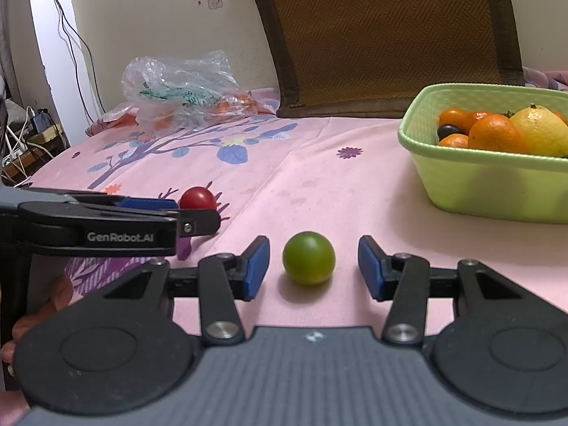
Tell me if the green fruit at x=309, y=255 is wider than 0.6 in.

yes

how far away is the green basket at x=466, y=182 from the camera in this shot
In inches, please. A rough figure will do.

7 in

